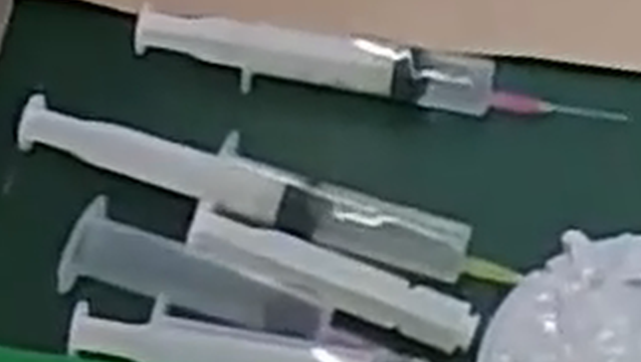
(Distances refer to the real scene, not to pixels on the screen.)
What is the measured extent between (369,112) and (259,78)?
1.78 inches

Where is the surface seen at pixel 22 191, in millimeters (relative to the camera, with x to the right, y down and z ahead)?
(-111, 4, 555)

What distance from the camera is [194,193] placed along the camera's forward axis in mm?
550

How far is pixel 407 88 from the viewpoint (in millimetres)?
582

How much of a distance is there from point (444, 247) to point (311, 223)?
0.05 meters

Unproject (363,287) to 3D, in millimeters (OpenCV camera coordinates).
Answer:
(15, 37, 521)

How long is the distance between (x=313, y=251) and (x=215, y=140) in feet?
0.19

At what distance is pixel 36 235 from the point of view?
1.810 feet

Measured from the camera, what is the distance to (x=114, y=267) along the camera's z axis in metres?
0.52

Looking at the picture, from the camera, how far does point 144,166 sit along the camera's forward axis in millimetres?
554

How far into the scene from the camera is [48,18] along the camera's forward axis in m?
0.61

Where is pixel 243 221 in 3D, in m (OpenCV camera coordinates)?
(-0.028, 0.015, 0.537)

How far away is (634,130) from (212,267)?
0.18 metres

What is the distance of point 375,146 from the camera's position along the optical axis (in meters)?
0.60

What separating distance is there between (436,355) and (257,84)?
142 mm

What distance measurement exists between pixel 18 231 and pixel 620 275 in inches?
8.55

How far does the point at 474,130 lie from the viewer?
1.940 ft

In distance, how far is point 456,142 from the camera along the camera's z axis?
594 millimetres

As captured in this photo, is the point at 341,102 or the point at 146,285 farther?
the point at 341,102
